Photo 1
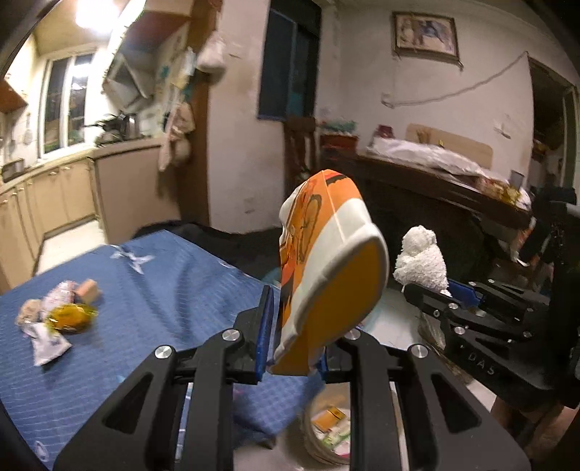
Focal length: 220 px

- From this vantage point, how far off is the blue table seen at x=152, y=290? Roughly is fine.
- Approx. 0.41 m.
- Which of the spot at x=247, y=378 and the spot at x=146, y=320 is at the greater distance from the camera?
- The spot at x=146, y=320.
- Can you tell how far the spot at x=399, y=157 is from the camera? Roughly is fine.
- Approx. 1.09 m.
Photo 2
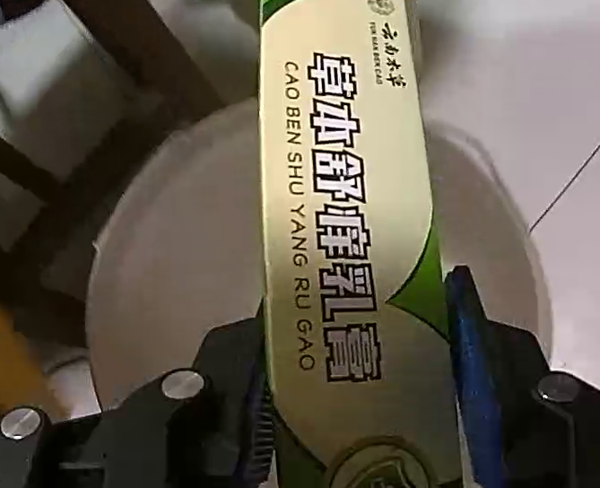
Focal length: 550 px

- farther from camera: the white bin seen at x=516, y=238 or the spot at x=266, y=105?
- The white bin seen at x=516, y=238.
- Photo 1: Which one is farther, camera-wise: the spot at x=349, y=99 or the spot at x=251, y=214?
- The spot at x=349, y=99.
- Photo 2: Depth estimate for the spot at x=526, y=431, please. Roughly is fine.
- Approx. 0.08 m.
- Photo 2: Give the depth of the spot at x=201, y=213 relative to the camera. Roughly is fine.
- Approx. 0.37 m.
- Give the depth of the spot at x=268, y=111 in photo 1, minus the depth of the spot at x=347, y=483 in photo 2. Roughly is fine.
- 1.20 m.
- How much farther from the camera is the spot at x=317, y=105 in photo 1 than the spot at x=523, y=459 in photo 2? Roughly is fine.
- 1.70 m.
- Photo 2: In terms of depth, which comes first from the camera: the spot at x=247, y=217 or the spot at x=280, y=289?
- The spot at x=280, y=289.
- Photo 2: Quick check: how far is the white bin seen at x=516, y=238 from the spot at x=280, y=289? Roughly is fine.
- Approx. 0.19 m.
